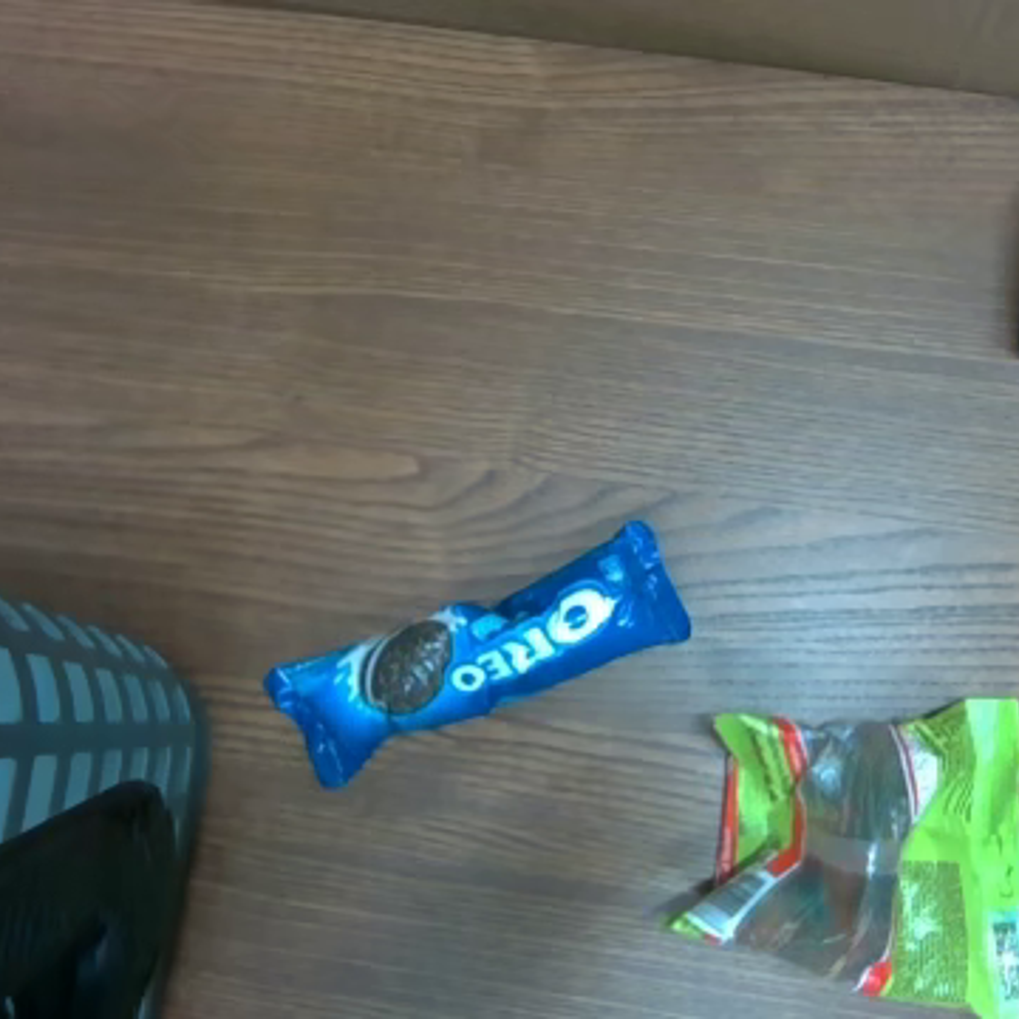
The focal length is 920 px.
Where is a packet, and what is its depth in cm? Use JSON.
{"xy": [873, 887], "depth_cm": 38.6}
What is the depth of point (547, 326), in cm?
48.8
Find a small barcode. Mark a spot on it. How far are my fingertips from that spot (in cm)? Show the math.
Where the fingertips would meet: pixel (638, 837), depth ≈ 9.5 cm
Small barcode: pixel (734, 901), depth ≈ 39.7 cm
Ahead = object depth - fingertip depth = 39.7 - 9.5 = 30.2 cm
Right of the fingertips ≈ 3.8 cm
Down from the fingertips ≈ 13.5 cm
Total distance = √(ahead² + right² + down²) = √(30.2² + 3.8² + 13.5²) = 33.3 cm
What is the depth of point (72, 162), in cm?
50.4
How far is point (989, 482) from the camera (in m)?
0.473
